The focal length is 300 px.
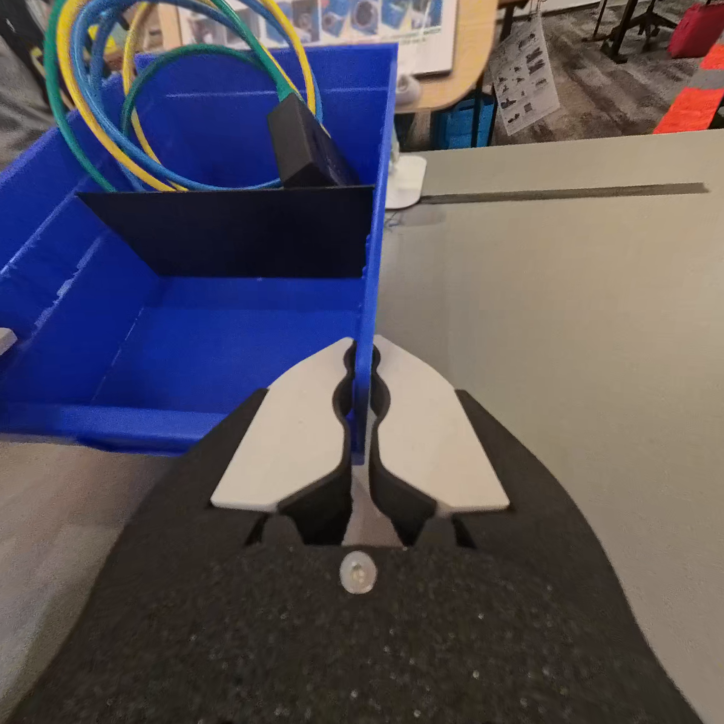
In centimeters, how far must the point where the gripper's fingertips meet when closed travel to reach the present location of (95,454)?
24.0

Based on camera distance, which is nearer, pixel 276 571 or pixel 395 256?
pixel 276 571

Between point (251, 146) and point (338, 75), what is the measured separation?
0.094m

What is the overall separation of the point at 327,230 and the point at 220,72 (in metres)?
0.167

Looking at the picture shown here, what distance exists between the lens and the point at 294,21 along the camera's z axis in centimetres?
29.4

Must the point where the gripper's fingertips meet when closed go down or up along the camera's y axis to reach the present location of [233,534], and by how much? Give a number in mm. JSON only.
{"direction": "down", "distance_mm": 42}

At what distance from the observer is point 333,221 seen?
19.8 centimetres

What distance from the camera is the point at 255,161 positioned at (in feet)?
0.931

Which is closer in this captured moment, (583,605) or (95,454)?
(583,605)

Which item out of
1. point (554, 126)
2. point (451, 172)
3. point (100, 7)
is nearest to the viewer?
point (100, 7)

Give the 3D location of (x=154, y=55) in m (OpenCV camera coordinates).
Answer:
(-0.150, -0.222, 0.220)

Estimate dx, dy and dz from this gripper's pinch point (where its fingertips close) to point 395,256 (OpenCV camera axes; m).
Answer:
(0.039, -0.110, 0.201)

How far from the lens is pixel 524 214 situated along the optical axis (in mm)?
363

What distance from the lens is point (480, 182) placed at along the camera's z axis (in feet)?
1.384

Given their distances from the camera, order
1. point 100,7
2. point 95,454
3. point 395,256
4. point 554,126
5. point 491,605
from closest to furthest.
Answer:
point 491,605 < point 100,7 < point 95,454 < point 395,256 < point 554,126

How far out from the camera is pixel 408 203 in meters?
0.404

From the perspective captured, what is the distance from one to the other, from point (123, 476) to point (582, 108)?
3359 millimetres

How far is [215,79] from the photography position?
24.1cm

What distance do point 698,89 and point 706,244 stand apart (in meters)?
1.564

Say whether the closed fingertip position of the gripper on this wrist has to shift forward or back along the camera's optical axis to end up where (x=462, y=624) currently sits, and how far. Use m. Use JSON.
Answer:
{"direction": "back", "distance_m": 0.100}

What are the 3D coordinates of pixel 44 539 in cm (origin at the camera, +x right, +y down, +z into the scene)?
(-21.1, 11.8, 20.1)

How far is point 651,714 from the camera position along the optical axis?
0.037 m

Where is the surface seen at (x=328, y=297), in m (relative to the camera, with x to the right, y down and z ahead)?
(-0.027, -0.051, 0.239)

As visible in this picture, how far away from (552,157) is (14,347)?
613 millimetres

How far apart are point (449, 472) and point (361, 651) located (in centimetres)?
3.8

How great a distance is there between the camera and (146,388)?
0.211m
